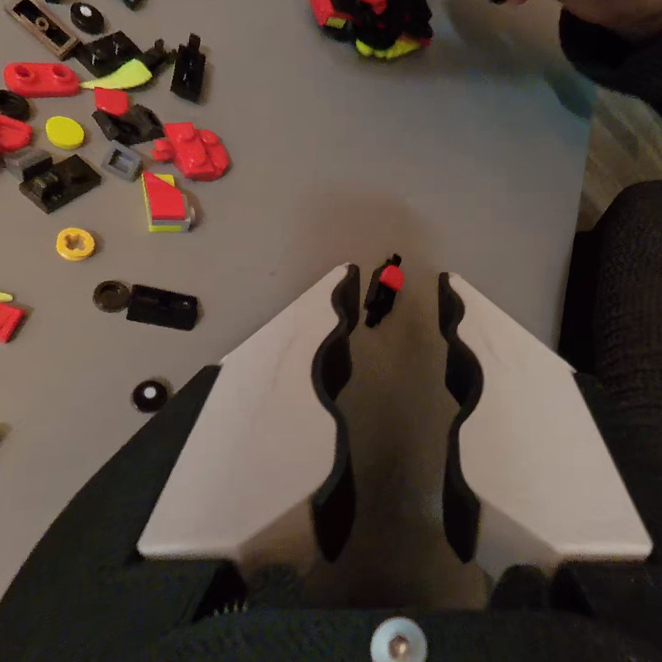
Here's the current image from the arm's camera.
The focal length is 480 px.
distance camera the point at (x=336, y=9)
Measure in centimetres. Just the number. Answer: 17.8
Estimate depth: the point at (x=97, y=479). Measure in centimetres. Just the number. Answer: 8.0
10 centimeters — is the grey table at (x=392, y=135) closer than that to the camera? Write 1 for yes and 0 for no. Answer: 0
